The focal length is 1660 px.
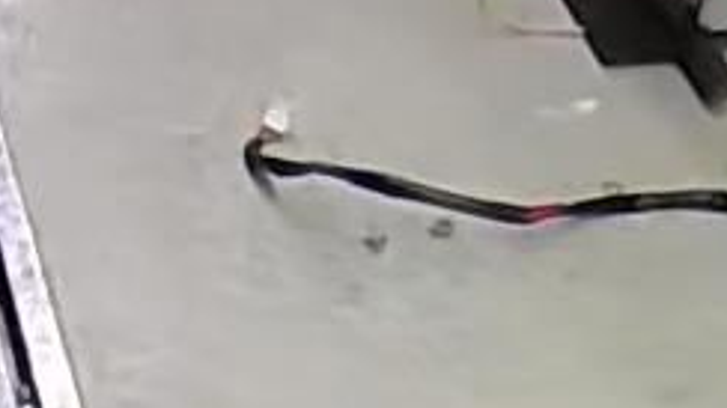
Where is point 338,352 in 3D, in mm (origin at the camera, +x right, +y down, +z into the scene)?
(-10, 60, 662)

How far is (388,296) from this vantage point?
2.264 ft

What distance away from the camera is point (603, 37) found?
879 millimetres

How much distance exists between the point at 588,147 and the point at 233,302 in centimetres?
19.9

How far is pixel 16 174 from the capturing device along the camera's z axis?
2.434 feet

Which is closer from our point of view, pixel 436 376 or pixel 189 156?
pixel 436 376

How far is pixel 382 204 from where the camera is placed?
71.8 centimetres

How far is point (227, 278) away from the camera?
69.5 centimetres

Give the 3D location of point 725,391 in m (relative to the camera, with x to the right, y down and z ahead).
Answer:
(0.143, 0.074, 0.663)

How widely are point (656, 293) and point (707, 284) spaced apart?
0.02 m

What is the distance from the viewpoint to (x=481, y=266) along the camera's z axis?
2.326ft

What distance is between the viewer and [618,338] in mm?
684

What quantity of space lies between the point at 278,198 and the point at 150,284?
7.0 centimetres

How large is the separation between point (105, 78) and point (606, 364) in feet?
0.95

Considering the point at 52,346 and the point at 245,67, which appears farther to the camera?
the point at 245,67

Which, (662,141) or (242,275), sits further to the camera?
(662,141)

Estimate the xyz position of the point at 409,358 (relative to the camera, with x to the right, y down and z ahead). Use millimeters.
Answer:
(18, 62, 663)

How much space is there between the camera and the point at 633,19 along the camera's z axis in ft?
2.88

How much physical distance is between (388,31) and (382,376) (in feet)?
0.81

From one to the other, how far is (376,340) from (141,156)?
0.522ft

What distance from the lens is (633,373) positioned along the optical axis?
664 millimetres
